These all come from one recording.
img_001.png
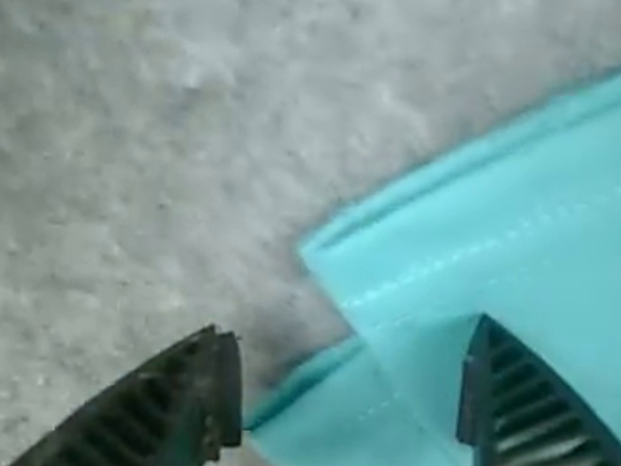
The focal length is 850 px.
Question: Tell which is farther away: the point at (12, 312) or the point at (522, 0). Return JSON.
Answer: {"result": "point at (12, 312)"}

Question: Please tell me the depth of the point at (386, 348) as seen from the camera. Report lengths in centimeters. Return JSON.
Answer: {"result_cm": 13.2}

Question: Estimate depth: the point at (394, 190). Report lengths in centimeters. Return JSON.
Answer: {"result_cm": 11.9}

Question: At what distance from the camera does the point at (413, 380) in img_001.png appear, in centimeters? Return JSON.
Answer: {"result_cm": 13.5}

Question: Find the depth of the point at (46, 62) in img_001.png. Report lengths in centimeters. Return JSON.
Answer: {"result_cm": 11.3}

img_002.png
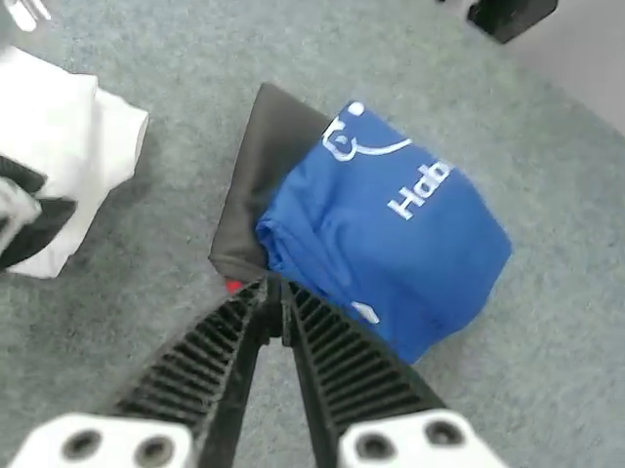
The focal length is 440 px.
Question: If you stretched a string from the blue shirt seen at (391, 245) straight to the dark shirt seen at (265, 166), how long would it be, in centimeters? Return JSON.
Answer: {"result_cm": 10.4}

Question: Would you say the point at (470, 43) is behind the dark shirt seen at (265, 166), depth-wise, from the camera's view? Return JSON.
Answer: {"result": true}

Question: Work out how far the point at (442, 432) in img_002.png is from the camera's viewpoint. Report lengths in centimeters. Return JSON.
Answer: {"result_cm": 7.8}

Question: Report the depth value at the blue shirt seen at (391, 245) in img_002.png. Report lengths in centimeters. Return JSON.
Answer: {"result_cm": 30.0}

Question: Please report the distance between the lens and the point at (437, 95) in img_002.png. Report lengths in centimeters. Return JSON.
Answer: {"result_cm": 41.2}

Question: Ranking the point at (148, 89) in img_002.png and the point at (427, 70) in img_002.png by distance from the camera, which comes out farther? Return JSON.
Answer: {"result": "point at (427, 70) in img_002.png"}

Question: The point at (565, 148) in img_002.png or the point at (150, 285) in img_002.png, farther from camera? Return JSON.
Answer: {"result": "point at (565, 148) in img_002.png"}

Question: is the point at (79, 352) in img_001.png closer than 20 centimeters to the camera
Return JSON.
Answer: {"result": true}

